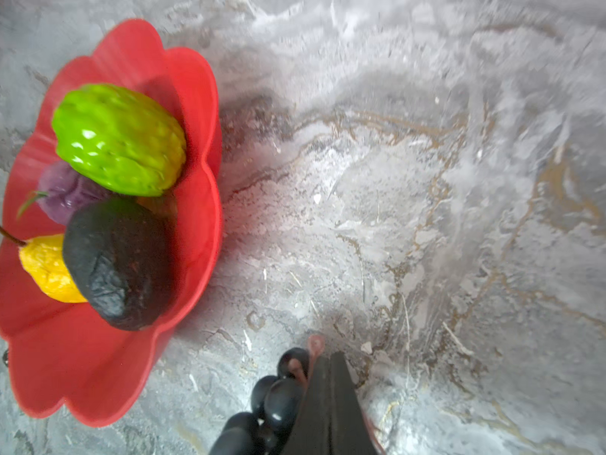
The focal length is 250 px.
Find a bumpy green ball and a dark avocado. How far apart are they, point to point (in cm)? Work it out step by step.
Bumpy green ball: pixel (122, 143), depth ≈ 16.0 cm
Dark avocado: pixel (117, 261), depth ≈ 16.0 cm
Difference across the image ≈ 7.0 cm
Depth difference = 16.0 - 16.0 = 0.0 cm
Distance = sqrt(difference across the image^2 + depth difference^2) = sqrt(7.0^2 + 0.0^2) = 7.0 cm
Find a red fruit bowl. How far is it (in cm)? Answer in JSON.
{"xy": [82, 364], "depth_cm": 17.8}
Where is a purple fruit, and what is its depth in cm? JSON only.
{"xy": [67, 192], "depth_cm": 18.9}
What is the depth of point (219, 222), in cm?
12.5
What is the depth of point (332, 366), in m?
0.083
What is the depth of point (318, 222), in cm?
16.0
